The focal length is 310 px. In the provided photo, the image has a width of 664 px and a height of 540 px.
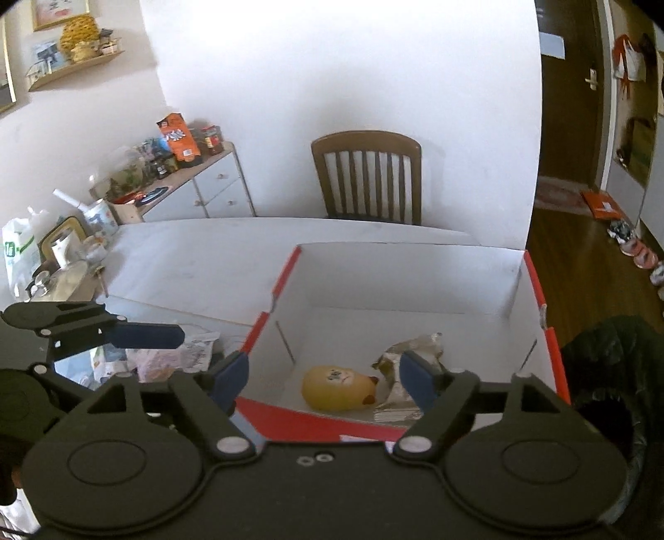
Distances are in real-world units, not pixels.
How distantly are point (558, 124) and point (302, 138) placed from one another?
2.321 meters

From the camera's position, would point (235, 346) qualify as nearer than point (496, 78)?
Yes

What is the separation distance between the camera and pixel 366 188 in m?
1.224

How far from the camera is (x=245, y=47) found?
966mm

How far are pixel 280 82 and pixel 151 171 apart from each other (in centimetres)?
68.3

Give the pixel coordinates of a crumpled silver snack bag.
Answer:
(392, 374)

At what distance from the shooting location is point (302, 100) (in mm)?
1076

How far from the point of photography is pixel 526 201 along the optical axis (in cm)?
101.6

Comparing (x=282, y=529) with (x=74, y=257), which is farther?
(x=74, y=257)

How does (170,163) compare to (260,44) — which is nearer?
(260,44)

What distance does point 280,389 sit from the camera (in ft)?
1.103

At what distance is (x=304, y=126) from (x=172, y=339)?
116.9 cm

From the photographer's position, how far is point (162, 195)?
99.2 cm

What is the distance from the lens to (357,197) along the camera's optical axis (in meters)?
1.264

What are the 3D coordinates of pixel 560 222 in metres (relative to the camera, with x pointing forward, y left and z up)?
(1.732, -1.718, 0.448)

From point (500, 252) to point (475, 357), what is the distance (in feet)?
0.415

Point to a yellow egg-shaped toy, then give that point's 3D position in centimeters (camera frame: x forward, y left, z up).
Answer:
(336, 389), at (28.8, -1.2, -10.3)

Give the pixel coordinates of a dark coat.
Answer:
(614, 374)

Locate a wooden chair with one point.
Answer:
(367, 176)

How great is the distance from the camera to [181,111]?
1255mm

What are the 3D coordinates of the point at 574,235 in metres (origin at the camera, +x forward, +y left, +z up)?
(1.597, -1.735, 0.331)
